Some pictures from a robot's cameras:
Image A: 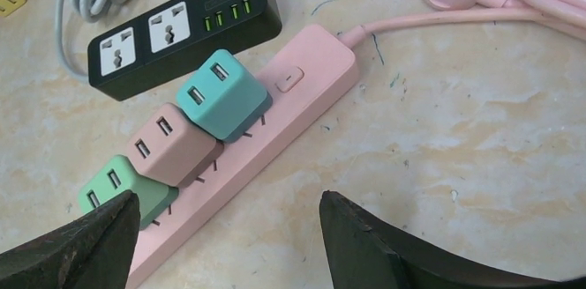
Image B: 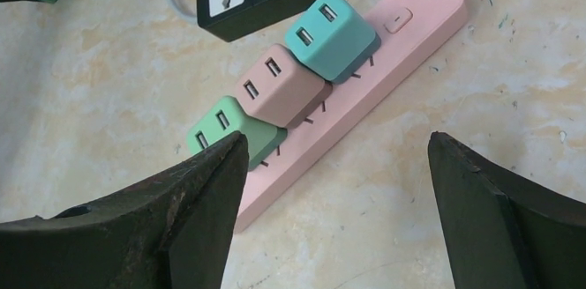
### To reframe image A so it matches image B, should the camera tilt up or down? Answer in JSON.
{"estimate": "down"}

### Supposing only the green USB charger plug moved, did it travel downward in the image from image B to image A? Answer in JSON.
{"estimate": "yes"}

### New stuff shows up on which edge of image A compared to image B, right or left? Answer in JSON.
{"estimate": "right"}

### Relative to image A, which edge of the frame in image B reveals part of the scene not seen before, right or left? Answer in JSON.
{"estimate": "left"}

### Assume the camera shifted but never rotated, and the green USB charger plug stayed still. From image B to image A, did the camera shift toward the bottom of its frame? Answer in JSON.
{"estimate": "no"}

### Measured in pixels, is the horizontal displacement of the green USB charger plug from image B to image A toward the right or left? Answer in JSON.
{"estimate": "left"}

